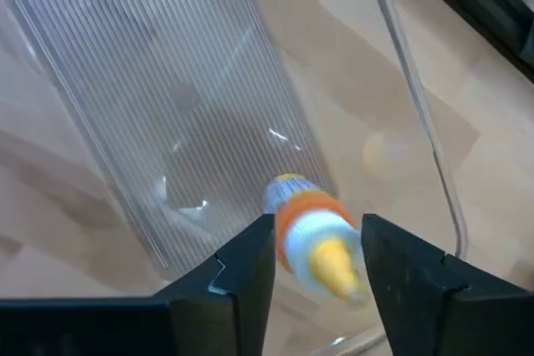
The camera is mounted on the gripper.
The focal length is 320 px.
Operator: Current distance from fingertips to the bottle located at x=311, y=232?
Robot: 5 millimetres
